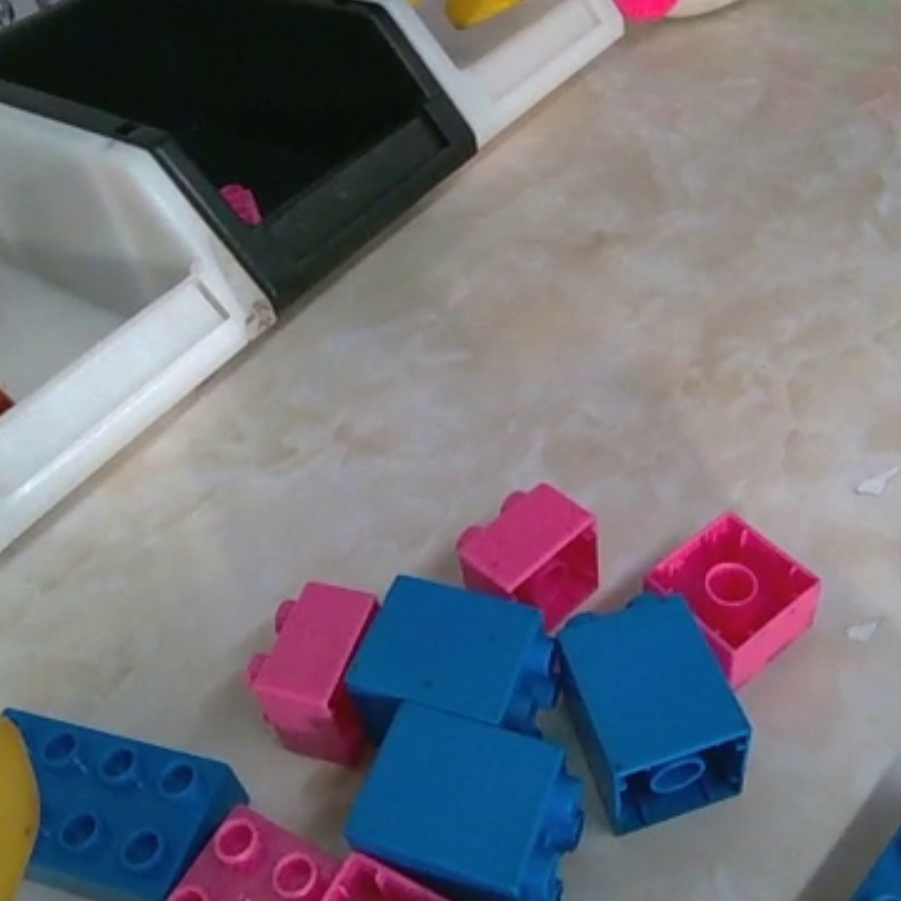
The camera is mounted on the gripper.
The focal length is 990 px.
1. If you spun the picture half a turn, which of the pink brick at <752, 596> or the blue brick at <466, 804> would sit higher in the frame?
The blue brick
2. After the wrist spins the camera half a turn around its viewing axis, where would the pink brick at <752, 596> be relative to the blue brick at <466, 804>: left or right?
Left
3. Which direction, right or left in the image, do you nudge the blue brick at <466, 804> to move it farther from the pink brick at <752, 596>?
Left
